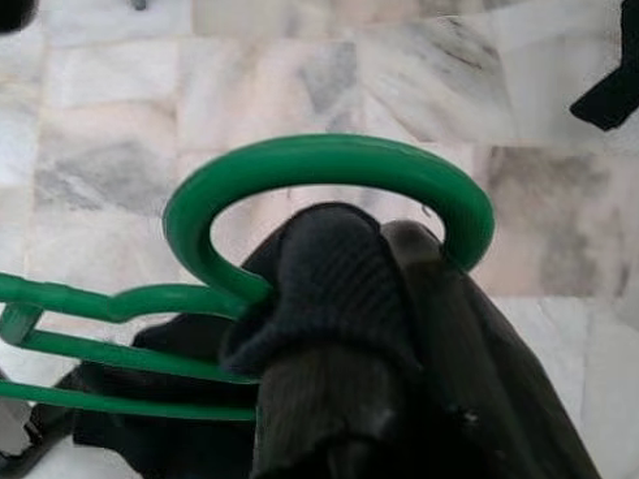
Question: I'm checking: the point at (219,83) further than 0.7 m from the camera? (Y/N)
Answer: Y

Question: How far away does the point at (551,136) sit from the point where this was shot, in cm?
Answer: 103 cm

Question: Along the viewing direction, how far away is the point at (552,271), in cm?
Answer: 93 cm

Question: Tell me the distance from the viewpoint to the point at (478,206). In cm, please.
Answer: 8 cm

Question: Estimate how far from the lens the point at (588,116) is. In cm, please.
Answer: 96 cm

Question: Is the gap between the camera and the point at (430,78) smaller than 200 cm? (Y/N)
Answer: Y

